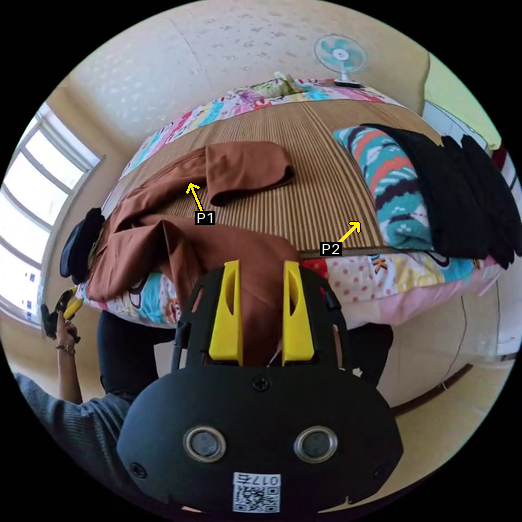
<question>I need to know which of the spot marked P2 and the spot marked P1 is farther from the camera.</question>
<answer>the spot marked P1</answer>
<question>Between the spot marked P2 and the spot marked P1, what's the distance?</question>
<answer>19.0 in</answer>
